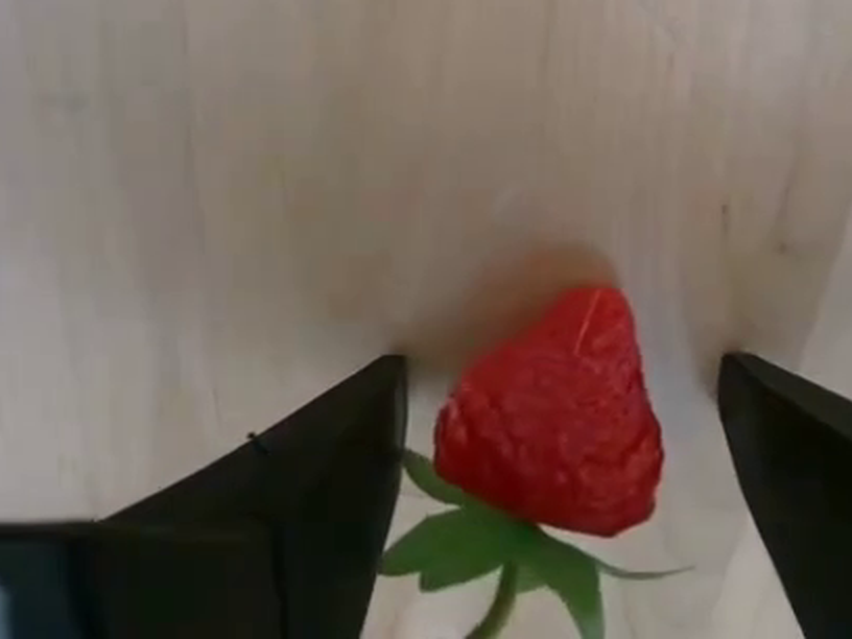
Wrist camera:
### How far off is the red toy strawberry seen at (548, 437) from the hand's fingertips (centimeters)?
Looks like 1.6 cm.

